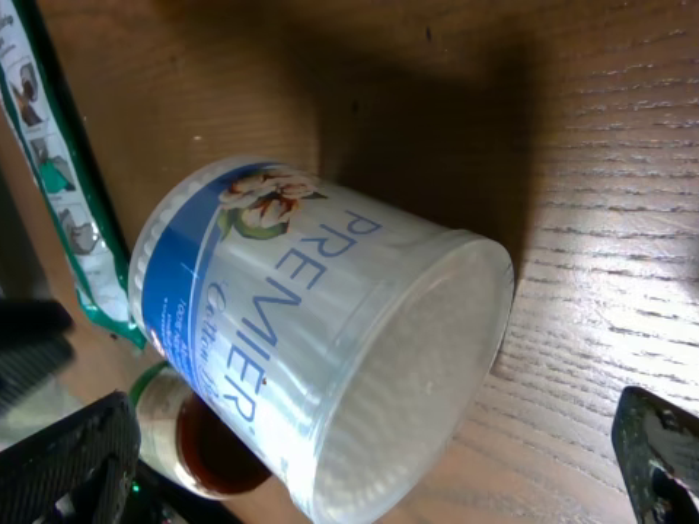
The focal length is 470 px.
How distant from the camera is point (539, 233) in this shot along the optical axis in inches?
4.88

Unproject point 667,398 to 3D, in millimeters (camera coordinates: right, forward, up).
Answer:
(81, 116, -35)

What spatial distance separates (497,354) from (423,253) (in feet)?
0.23

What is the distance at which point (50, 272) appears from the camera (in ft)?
1.80

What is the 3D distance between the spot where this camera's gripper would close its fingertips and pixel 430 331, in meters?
0.03

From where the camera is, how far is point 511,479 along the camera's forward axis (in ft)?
0.54

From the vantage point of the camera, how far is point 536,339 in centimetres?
13.7

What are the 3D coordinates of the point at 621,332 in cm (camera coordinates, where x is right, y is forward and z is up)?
(7.0, 11.9, -1.8)

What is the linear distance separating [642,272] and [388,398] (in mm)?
68

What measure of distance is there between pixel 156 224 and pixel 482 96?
3.65 inches

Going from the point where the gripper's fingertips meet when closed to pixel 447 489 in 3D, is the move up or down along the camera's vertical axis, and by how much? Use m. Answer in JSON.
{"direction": "down", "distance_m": 0.060}

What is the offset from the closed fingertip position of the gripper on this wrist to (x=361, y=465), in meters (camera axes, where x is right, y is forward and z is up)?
(-0.001, 0.009, -0.010)

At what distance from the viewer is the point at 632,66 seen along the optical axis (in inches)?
3.77

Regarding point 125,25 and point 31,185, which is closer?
point 125,25

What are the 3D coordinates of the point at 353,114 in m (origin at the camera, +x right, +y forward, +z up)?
(0.001, 0.153, 0.048)

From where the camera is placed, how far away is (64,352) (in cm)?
13.1

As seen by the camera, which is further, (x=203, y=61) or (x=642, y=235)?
(x=203, y=61)

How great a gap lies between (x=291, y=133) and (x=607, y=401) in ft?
0.45

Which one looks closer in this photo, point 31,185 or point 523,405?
point 523,405

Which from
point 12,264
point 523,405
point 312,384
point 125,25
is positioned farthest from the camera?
point 12,264

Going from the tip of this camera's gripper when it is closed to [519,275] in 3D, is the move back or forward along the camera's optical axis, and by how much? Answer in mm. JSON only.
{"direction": "forward", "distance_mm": 38}

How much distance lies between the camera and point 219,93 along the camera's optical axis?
0.20 m

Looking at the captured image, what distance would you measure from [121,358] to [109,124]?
0.27m

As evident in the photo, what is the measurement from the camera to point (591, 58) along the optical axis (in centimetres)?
10.0

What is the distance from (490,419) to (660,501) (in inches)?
3.27

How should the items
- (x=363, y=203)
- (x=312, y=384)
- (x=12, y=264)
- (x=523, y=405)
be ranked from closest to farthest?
(x=312, y=384)
(x=363, y=203)
(x=523, y=405)
(x=12, y=264)

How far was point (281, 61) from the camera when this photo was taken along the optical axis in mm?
166
